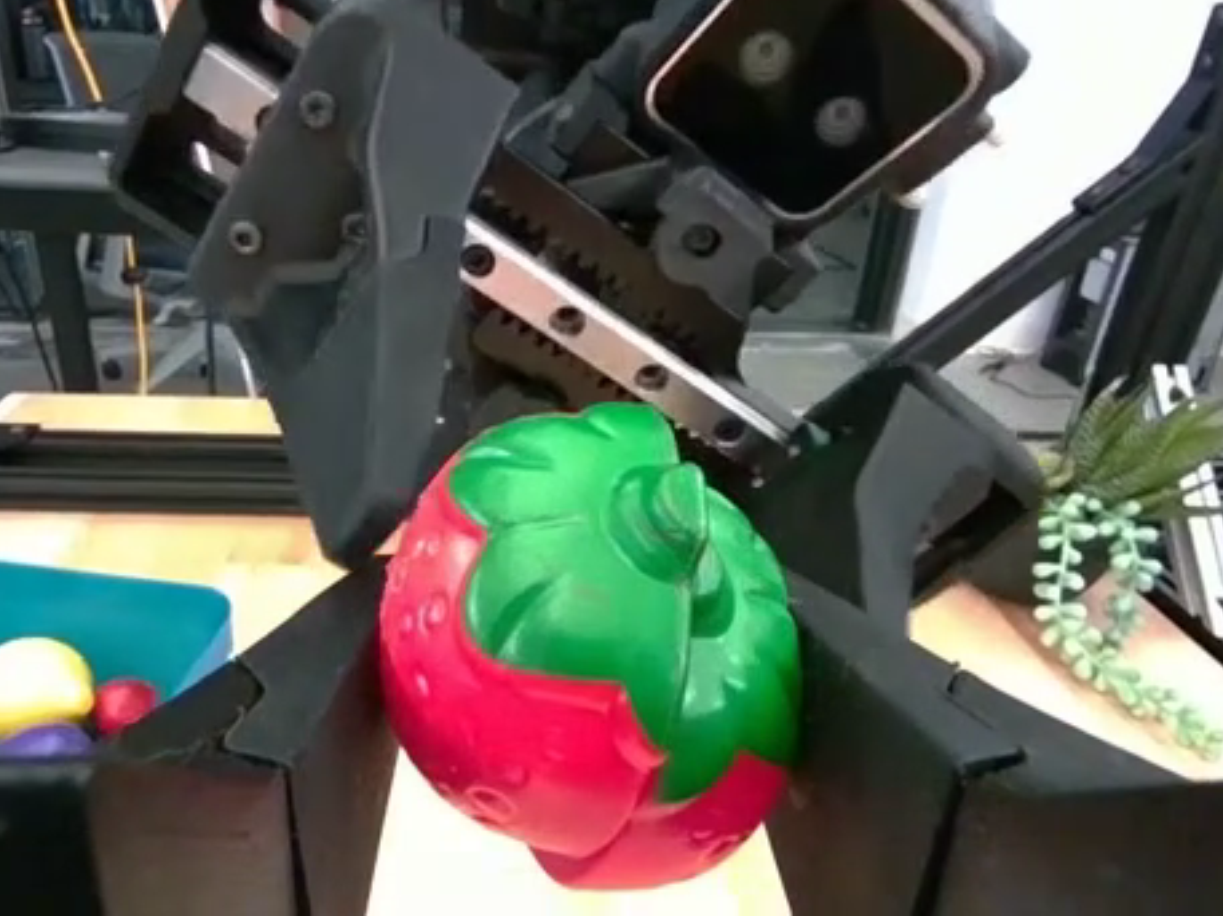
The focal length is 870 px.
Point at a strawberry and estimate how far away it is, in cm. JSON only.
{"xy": [592, 652], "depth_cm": 7.2}
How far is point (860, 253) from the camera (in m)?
3.305
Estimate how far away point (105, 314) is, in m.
2.489
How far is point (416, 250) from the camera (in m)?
0.110
